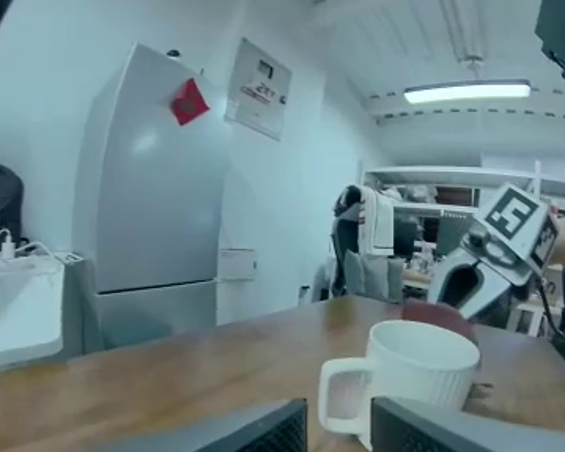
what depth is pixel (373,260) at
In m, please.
1.308 m.
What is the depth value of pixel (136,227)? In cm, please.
79.2 cm.
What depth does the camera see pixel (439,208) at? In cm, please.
203.1 cm.
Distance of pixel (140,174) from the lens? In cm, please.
79.9 cm.
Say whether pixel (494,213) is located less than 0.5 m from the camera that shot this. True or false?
True.
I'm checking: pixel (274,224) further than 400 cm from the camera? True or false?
False.
